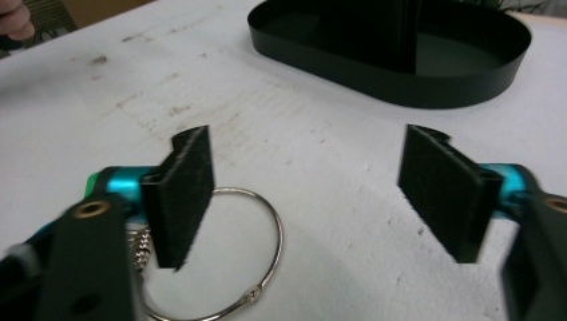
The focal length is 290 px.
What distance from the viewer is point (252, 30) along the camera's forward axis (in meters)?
0.329

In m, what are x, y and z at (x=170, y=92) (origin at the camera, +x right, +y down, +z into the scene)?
(-0.120, -0.071, 0.308)

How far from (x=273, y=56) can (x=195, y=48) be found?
0.401 feet

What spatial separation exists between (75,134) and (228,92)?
15.1 centimetres

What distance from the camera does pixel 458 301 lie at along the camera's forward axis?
134 millimetres

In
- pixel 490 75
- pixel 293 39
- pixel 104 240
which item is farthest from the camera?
pixel 293 39

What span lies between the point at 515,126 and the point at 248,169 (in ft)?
0.641

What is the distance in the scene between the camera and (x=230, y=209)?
0.190 m

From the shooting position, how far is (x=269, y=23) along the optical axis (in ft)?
1.291

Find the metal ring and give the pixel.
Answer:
(228, 257)

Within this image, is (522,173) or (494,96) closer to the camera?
(522,173)

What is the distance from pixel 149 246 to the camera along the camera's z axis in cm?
17.5

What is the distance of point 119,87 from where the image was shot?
13.08 inches

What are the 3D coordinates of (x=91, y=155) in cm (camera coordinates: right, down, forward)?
(-16.6, -0.4, 25.0)

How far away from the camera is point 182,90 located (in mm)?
308

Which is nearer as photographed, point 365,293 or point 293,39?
point 365,293

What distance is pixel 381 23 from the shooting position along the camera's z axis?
0.811 ft

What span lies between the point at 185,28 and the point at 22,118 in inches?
9.42
